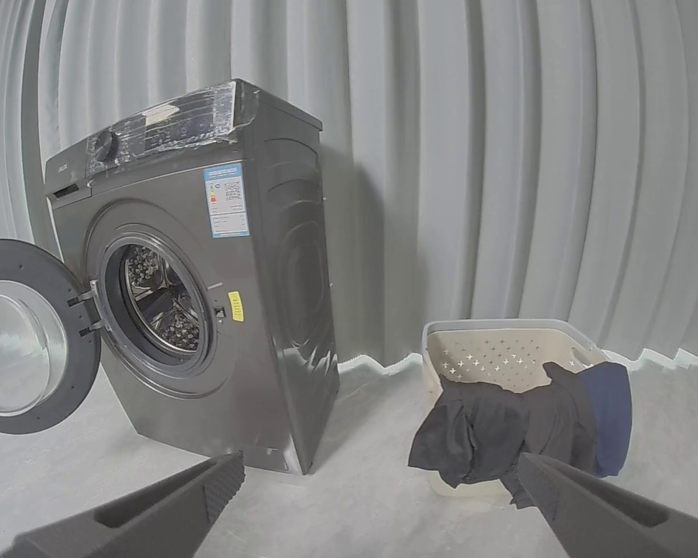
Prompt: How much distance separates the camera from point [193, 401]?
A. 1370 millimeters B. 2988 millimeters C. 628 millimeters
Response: C.

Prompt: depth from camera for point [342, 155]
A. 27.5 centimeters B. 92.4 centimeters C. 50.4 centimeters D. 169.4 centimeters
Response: B.

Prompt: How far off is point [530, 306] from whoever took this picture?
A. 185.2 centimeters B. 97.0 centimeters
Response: B.

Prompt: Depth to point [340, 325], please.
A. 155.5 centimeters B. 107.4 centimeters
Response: B.

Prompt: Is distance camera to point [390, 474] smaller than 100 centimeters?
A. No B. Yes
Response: B.

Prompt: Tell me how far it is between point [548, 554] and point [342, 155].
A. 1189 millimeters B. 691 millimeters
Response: A.

